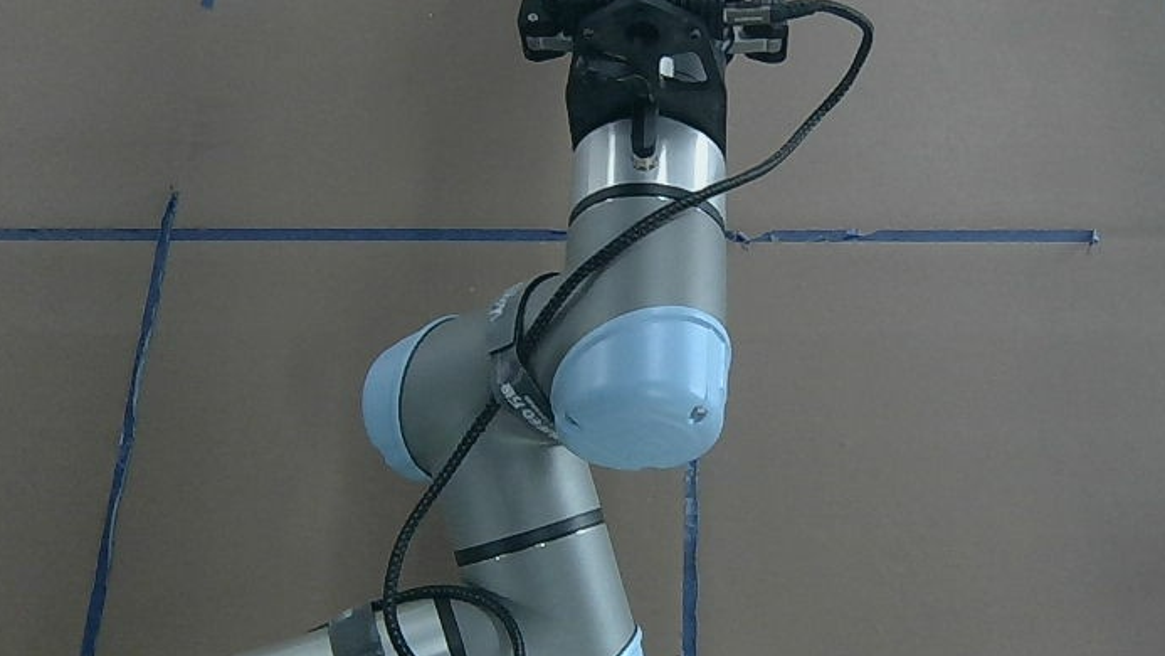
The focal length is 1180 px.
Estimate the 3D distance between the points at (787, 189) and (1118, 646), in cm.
40.9
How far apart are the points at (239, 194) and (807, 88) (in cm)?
45.0
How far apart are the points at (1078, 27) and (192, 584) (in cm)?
80.0
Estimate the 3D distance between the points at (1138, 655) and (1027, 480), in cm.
13.7
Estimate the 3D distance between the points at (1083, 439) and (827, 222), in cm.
24.8
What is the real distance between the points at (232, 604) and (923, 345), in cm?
51.6
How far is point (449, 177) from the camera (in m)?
0.914
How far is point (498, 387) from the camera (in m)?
0.537
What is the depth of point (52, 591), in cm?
79.6
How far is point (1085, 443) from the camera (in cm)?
84.4
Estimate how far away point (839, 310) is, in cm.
88.0
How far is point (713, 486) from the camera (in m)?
0.828
